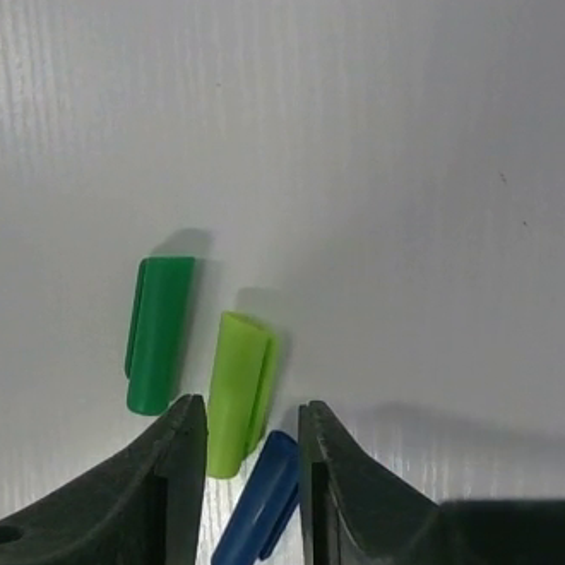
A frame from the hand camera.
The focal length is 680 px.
**How far in front of the tool tip does the green cap at pixel <165, 281> sit along the tool axis, ignoring sideways offset? (in inches)**
1.2

**What's the straight-line gap from fingertip to the blue cap at pixel <271, 497>? (in inches)**
1.3

**Which way should I jog the tool to line it up with the green cap at pixel <165, 281>, left or right?**
left

